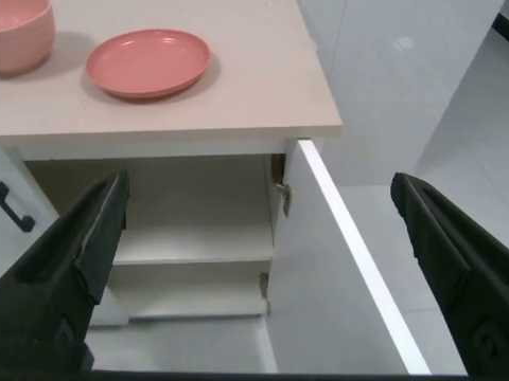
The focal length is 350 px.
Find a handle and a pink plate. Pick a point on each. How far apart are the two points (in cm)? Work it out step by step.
Handle: at (24, 222), depth: about 56.4 cm
Pink plate: at (145, 64), depth: about 49.1 cm
Difference across the image: about 31.8 cm
Depth difference = 56.4 - 49.1 = 7.3 cm
Total distance = sqrt(difference across the image^2 + depth difference^2) = sqrt(31.8^2 + 7.3^2) = 32.6 cm
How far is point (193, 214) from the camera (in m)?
0.772
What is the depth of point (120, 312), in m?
0.915
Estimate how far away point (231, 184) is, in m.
0.818
